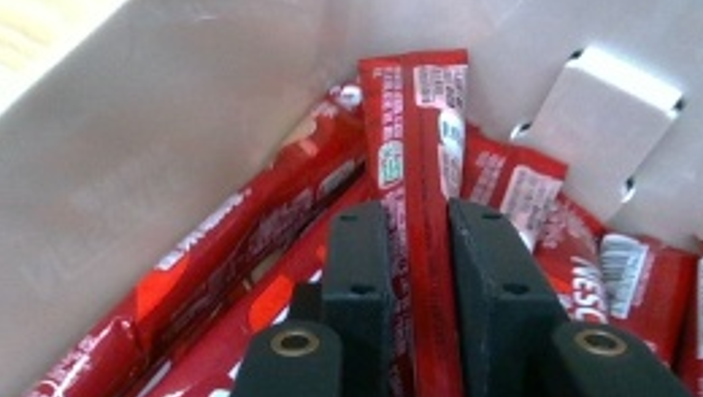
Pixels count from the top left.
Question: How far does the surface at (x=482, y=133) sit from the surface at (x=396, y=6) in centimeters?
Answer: 4.1 cm

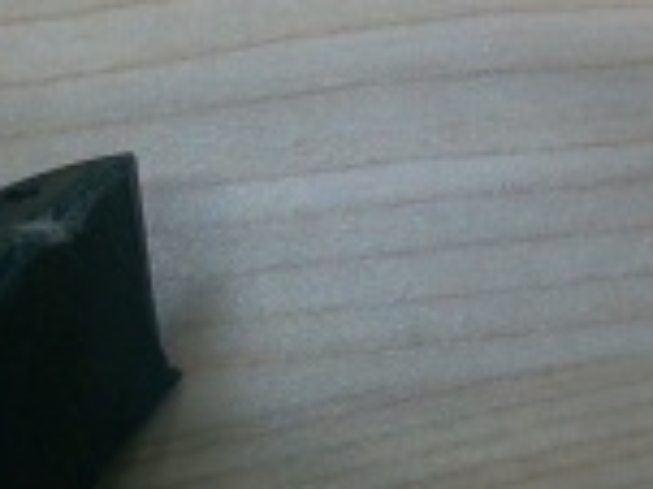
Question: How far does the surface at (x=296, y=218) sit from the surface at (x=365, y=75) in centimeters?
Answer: 2.0 cm

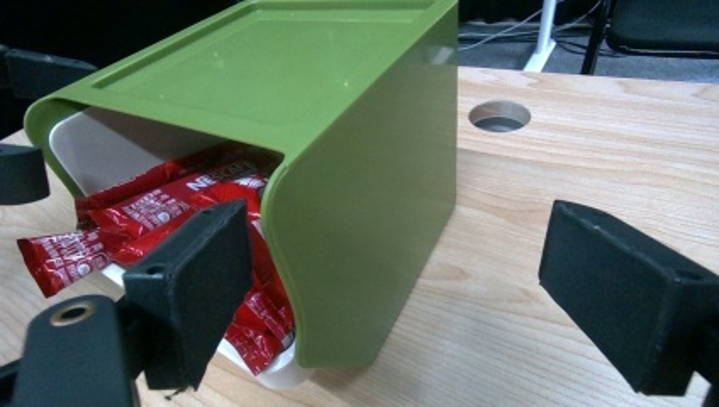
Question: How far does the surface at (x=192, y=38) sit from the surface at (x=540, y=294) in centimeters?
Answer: 22.6 cm

